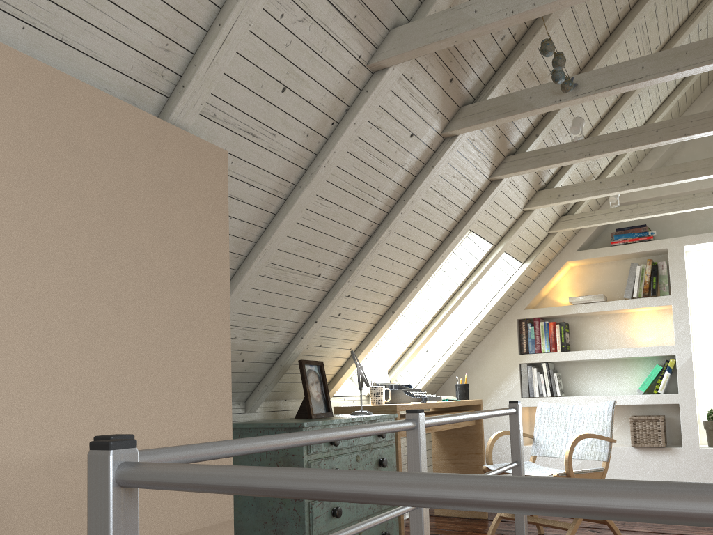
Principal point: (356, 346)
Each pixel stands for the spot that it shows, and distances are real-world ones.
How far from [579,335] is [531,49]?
2.63m

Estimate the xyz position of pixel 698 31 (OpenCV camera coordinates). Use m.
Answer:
(1.86, -1.72, 3.33)

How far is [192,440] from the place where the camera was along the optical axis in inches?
59.2

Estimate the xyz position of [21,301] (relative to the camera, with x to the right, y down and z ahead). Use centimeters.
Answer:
(-63, -8, 115)

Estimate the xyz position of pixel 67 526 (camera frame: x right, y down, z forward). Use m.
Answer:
(-0.57, 0.35, 1.20)

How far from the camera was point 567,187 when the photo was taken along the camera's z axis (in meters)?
3.33

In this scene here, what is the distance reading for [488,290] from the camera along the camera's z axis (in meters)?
4.20

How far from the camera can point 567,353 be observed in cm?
438

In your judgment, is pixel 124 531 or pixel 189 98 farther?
pixel 189 98

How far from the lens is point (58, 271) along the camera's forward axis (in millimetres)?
1223

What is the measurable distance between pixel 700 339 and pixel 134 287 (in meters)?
3.99

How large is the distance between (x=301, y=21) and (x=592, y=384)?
3591 millimetres

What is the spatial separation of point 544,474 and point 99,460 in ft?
9.70

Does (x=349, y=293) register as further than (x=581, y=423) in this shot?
No

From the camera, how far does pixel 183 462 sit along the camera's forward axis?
2.40 feet

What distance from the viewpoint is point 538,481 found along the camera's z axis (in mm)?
366

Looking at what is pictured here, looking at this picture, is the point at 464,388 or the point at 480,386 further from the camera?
the point at 480,386

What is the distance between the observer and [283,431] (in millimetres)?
2381

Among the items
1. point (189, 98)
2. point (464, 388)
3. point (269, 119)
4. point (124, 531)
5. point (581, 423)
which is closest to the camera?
point (124, 531)

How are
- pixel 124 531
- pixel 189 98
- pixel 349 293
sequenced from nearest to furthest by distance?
pixel 124 531 < pixel 189 98 < pixel 349 293

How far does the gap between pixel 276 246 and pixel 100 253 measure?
2.97 ft

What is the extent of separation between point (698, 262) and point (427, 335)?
2069 millimetres

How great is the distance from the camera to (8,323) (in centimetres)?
113
